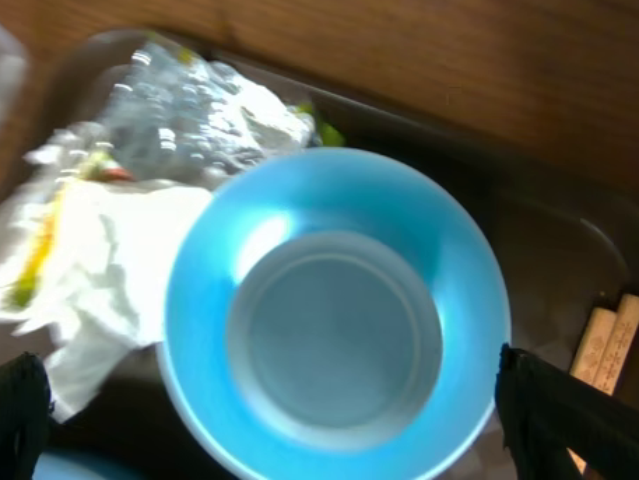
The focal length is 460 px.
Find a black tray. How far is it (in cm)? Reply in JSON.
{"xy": [585, 248], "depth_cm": 18.7}
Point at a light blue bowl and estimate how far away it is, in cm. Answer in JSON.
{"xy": [340, 206], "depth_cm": 17.4}
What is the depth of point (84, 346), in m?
0.19
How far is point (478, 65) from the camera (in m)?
0.21
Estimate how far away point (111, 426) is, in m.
0.21
